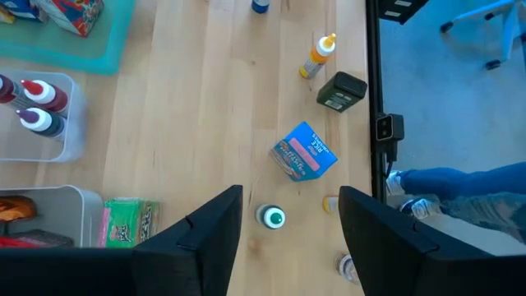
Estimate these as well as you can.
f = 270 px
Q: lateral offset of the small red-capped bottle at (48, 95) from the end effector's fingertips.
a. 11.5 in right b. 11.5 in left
b.
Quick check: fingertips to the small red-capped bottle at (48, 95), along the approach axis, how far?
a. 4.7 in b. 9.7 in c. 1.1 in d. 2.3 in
b.
